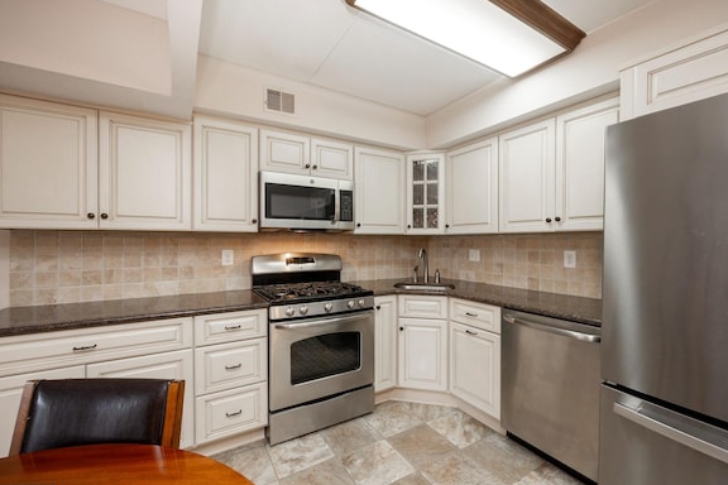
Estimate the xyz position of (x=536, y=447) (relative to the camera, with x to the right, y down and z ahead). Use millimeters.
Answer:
(1067, 1267, 1866)

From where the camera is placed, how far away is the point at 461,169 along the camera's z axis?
8.82 ft

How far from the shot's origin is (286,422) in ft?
6.70

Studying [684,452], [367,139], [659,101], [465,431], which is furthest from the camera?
[367,139]

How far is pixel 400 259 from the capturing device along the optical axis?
130 inches

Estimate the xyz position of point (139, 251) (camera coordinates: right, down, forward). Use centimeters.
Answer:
(-155, 7, 220)

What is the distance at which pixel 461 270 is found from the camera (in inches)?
120

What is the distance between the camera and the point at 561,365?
5.49 ft

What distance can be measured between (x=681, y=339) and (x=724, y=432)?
319mm

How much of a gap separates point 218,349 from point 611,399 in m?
2.07

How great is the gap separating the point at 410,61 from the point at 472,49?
1.36ft

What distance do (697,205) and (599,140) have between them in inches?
33.5

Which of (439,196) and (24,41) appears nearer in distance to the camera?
(24,41)

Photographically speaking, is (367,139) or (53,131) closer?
(53,131)

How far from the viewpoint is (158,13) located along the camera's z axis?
1.74 meters

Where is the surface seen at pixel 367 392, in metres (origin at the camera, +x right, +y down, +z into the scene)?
(0.03, 1.15, 2.36)

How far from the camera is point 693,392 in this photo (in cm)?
109

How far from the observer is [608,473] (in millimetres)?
1348

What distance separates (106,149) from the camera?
1894 millimetres

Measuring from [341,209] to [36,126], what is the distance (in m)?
1.82

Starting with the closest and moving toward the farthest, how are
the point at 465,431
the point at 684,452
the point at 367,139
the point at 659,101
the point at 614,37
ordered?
the point at 684,452 < the point at 659,101 < the point at 614,37 < the point at 465,431 < the point at 367,139

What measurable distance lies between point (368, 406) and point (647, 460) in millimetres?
1637
